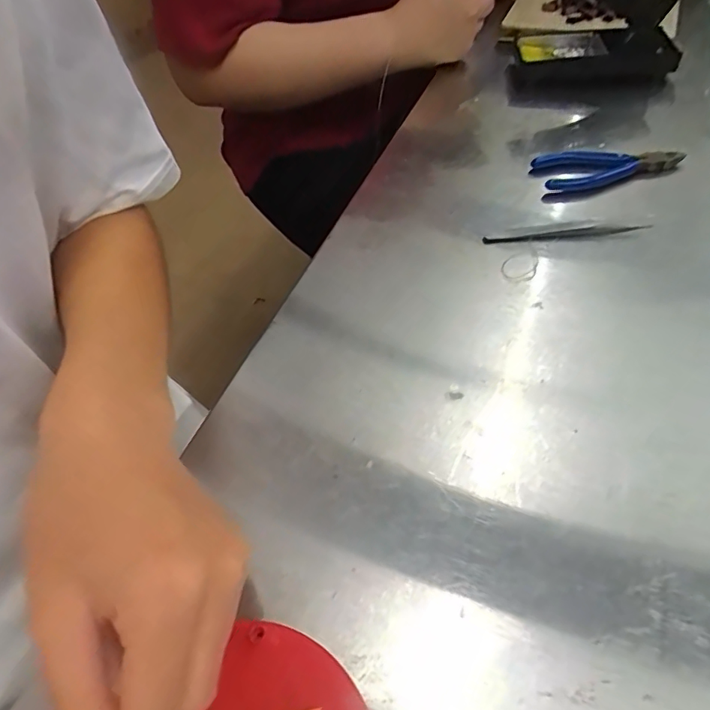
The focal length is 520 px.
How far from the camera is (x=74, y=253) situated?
0.309m

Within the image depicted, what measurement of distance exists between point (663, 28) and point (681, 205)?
27.0 cm

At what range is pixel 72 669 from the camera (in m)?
0.174

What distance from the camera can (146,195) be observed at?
0.334m

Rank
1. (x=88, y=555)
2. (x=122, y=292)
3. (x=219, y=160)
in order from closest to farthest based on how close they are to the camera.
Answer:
(x=88, y=555), (x=122, y=292), (x=219, y=160)

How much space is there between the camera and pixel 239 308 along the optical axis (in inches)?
54.73

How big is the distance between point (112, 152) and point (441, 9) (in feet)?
1.519

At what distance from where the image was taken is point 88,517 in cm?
19.0

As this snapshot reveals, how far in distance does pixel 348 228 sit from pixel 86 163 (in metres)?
0.214

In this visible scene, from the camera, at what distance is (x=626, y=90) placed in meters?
0.538

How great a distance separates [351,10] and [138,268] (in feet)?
1.530

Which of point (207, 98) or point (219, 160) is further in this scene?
point (219, 160)

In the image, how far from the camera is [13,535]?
28.0cm

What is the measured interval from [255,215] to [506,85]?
2.589 feet

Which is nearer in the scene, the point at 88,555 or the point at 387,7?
the point at 88,555

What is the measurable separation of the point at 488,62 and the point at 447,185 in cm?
26.4

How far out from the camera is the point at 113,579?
17.0 cm

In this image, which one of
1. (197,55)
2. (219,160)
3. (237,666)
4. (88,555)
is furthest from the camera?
(219,160)

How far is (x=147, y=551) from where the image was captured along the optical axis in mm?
171

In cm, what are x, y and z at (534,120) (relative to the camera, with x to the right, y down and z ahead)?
(18.7, -24.5, 54.1)

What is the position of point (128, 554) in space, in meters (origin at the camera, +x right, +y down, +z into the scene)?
(-0.075, 0.066, 0.171)

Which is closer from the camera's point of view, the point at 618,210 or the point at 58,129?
the point at 58,129

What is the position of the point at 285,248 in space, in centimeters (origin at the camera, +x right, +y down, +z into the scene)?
(-17.1, -26.3, 127.5)
